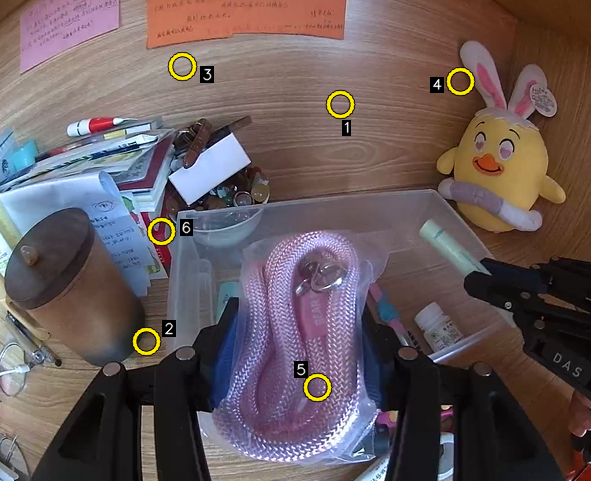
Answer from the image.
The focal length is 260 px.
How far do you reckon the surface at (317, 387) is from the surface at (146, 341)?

18.1 cm

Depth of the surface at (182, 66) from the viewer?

20.7 cm

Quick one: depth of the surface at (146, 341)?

19.6 cm

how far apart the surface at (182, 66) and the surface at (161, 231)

17.1 cm

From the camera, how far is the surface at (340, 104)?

28.0 cm

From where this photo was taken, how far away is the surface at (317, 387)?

9.0 cm

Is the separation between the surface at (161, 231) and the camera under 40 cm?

Yes

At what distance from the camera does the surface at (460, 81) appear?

27.5 cm

